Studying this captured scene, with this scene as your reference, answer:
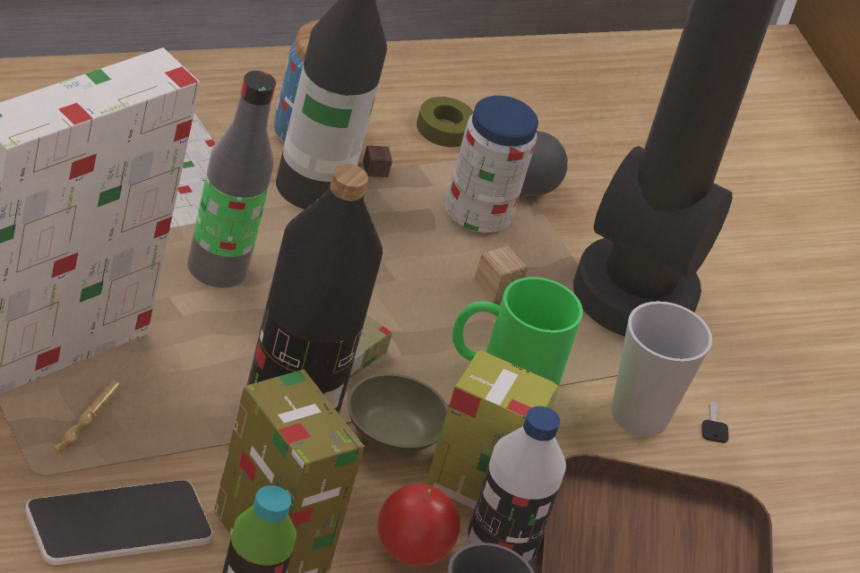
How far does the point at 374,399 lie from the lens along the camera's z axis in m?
2.820

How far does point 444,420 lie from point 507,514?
112mm

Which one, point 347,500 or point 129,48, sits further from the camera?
point 129,48

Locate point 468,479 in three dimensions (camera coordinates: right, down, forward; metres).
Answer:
(0.035, 0.175, 2.739)

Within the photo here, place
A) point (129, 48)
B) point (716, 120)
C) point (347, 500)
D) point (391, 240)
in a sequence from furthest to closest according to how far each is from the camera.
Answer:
1. point (129, 48)
2. point (391, 240)
3. point (716, 120)
4. point (347, 500)

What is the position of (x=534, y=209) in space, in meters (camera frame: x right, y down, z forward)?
(0.107, -0.078, 3.100)

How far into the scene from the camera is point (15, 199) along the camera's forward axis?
8.423 feet

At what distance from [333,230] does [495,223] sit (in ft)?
1.573

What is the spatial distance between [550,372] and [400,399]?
14.2 cm

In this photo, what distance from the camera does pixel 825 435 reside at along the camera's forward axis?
293.9 cm

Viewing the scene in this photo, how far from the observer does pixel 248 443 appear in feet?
8.535

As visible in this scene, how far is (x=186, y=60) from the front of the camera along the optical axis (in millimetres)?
3164

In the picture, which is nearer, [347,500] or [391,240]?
[347,500]

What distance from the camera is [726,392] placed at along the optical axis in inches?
116.31

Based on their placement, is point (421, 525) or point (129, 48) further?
point (129, 48)

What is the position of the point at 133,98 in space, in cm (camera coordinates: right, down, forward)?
(-25.5, -16.2, 260.3)

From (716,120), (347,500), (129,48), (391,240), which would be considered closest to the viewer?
(347,500)

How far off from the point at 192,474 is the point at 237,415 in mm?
131

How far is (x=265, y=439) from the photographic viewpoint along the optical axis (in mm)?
2574

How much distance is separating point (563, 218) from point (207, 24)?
1.491 feet

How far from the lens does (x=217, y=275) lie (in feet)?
9.503

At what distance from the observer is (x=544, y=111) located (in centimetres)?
323.2

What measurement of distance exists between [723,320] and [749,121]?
1.129ft
